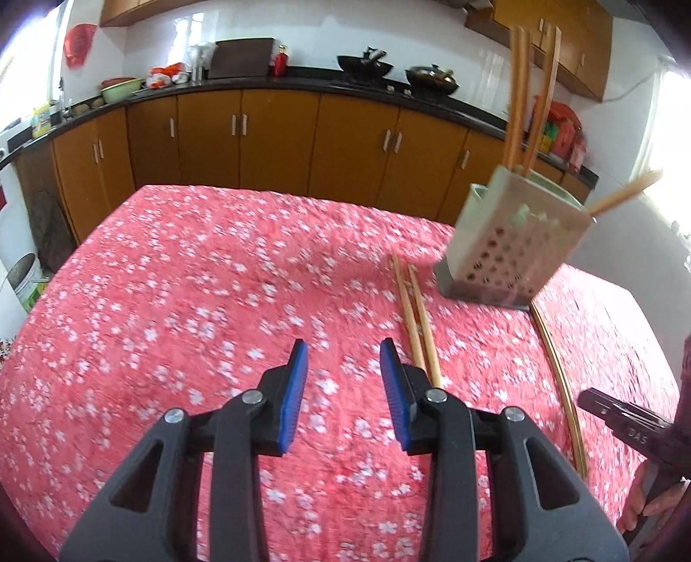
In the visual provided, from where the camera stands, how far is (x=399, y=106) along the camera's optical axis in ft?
3.418

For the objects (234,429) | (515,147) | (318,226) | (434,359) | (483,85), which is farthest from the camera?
(483,85)

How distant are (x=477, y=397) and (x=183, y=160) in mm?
1583

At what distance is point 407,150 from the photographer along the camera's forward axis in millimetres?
1199

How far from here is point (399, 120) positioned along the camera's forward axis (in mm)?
1089

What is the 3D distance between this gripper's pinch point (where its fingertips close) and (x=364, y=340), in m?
0.078

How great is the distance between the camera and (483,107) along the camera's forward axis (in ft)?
4.658

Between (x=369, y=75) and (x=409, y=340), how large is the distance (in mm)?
1429

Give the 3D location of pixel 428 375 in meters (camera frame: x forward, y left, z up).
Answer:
(0.190, -0.065, -0.072)

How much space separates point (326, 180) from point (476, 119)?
3.908 feet

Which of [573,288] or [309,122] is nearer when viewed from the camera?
[573,288]

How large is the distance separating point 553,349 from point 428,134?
48.42 inches

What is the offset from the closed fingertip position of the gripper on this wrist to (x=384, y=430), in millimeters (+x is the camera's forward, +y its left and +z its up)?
(24, -26, -63)

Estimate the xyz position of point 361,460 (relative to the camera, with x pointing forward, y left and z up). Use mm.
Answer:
(137, -10, -110)

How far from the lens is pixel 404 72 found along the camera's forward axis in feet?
4.260

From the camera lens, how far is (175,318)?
0.182 meters

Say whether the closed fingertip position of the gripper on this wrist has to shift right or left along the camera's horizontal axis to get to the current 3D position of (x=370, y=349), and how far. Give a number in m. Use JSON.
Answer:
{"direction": "right", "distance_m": 0.020}

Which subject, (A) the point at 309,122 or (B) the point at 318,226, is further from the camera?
(A) the point at 309,122

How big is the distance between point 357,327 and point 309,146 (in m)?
1.209

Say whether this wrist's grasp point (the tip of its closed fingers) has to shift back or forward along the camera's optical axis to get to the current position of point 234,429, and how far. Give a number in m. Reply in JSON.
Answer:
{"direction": "back", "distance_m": 0.071}

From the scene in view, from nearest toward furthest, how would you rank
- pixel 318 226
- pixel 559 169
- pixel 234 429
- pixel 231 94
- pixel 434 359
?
pixel 234 429
pixel 434 359
pixel 318 226
pixel 231 94
pixel 559 169

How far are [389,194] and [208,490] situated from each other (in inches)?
56.83

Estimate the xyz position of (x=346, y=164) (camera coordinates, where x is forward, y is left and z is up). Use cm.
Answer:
(125.4, -0.7, 59.5)

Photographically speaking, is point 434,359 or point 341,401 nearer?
point 341,401

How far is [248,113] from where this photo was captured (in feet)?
3.382

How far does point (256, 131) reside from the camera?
3.609ft

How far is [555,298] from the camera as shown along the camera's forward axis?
30.6cm
